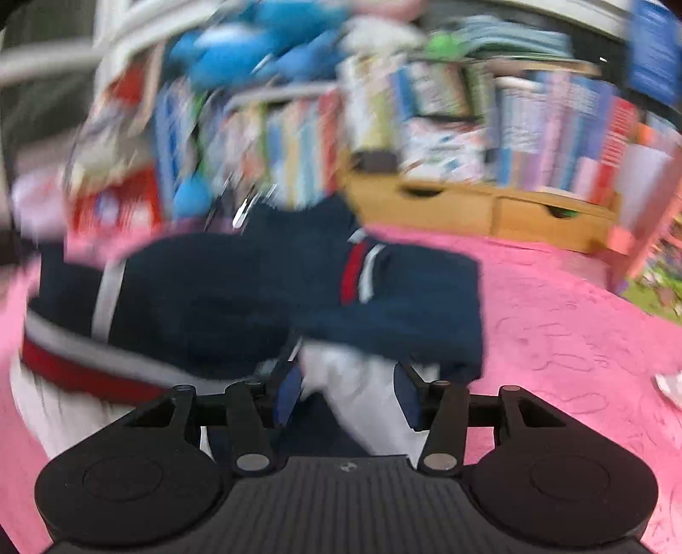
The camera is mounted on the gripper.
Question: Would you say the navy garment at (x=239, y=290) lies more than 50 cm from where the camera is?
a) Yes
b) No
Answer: b

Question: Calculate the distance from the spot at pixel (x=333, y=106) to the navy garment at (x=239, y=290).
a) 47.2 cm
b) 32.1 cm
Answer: b

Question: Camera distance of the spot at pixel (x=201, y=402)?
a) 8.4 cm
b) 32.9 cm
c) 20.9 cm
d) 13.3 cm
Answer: a

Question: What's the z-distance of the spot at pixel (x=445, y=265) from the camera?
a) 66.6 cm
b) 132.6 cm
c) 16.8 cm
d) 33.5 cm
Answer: d

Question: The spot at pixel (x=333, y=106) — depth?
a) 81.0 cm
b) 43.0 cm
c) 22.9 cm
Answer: b

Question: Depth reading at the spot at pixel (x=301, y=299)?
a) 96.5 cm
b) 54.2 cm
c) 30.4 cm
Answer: c

